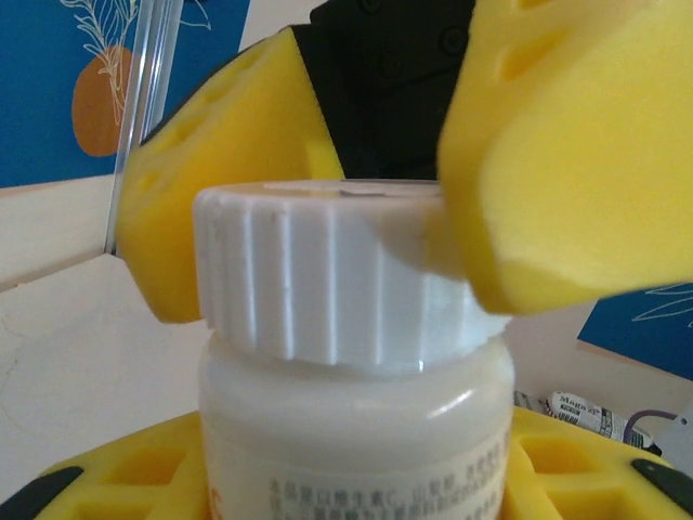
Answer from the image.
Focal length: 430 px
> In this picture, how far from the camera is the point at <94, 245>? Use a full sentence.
From where the picture was taken, the point at <94, 245> is about 69.6 cm away.
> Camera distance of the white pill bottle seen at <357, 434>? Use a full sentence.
From the lens, the white pill bottle seen at <357, 434> is about 4.8 cm away.
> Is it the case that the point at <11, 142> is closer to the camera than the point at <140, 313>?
Yes
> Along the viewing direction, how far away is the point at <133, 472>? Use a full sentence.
The point at <133, 472> is at a depth of 6.5 cm.
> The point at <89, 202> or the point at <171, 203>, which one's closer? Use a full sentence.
Of the point at <171, 203> and the point at <89, 202>, the shallower in depth is the point at <171, 203>.
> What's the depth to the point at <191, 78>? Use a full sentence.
Looking through the camera, the point at <191, 78> is about 66.3 cm away.
